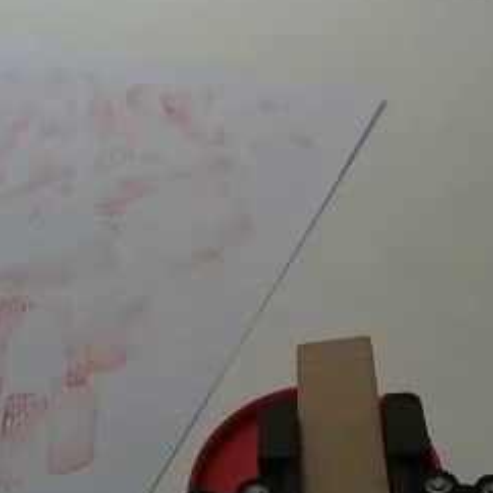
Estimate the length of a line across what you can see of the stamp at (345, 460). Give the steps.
Physical span ≈ 1.7 cm
Endpoints: (299, 467), (384, 456)
Span in the image = √((384 - 299)² + (467 - 456)²) = 86 px
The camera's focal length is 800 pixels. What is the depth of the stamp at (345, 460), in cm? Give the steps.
Distance from the camera = focal length · physical span / span in the image = 800 · 1.7 / 86 = 15.8 cm
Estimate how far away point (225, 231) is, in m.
0.290
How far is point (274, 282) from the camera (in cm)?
26.9
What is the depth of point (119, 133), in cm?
34.2
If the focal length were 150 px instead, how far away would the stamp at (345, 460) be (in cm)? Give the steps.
Distance from the camera = focal length · physical span / span in the image = 150 · 1.7 / 86 = 3.0 cm
